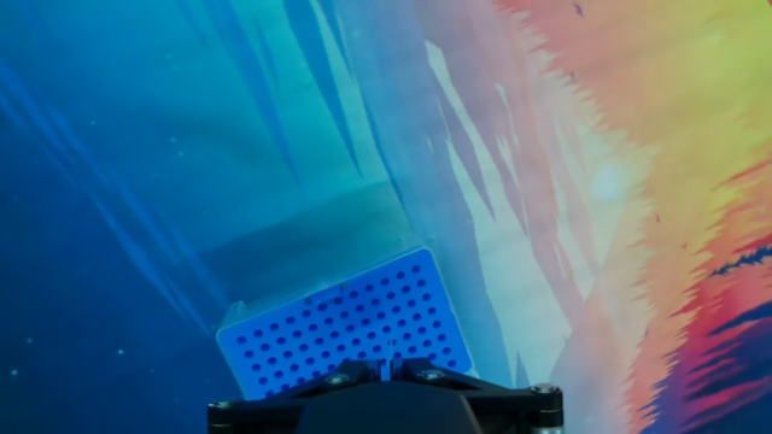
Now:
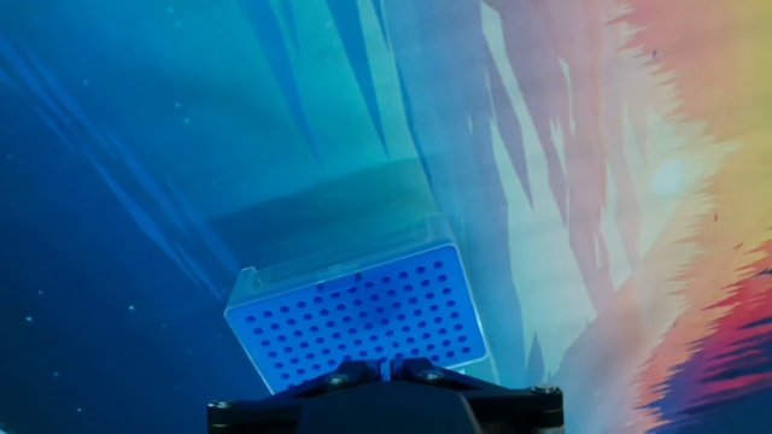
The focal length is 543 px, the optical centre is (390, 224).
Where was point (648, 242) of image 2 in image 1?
[603, 248]
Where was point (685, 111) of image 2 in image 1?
[608, 123]
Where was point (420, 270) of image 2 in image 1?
[400, 276]
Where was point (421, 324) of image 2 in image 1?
[406, 337]
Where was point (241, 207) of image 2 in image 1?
[229, 237]
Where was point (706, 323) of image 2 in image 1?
[676, 332]
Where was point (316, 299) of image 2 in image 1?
[304, 313]
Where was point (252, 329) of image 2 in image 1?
[243, 352]
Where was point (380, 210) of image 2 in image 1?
[358, 231]
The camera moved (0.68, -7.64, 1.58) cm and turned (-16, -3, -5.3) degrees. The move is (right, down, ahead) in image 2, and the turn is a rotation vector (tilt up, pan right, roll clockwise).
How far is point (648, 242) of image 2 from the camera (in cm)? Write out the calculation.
In image 1: (603, 248)
Lens distortion: small
With the camera's turn undone = (603, 248) rotated by (16, 3, 5.3) degrees = (646, 115)
Disparity in y = 115 - 242 = -127 px
Pixels from centre = 115 - 224 = -109 px
Depth = (focal length * move down - pixels from centre * move ahead) / disparity = (543 * (-7.64) - (-109) * 1.58) / (-127) = (-4148.52 - (-172.22)) / (-127) = -3976.3 / (-127) = 31.3 cm
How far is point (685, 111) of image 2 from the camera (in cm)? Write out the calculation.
In image 1: (608, 123)
Lens distortion: small
With the camera's turn undone = (608, 123) rotated by (16, 3, 5.3) degrees = (681, -26)
Disparity in y = -26 - 111 = -137 px
Pixels from centre = -26 - 224 = -250 px
Depth = (focal length * move down - pixels from centre * move ahead) / disparity = (543 * (-7.64) - (-250) * 1.58) / (-137) = (-4148.52 - (-395)) / (-137) = -3753.52 / (-137) = 27.4 cm
